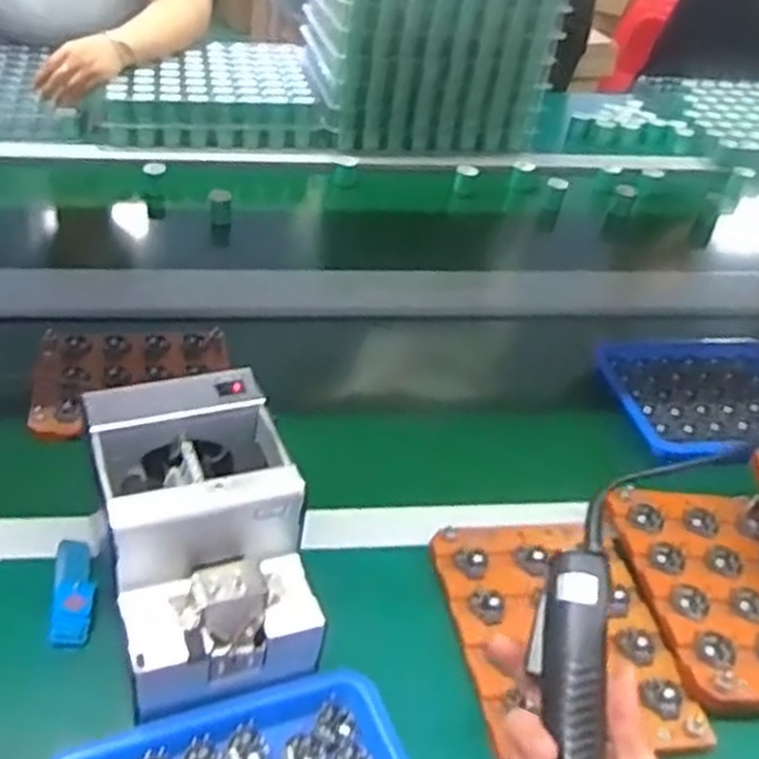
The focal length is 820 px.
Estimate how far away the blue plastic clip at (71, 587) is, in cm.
60.2
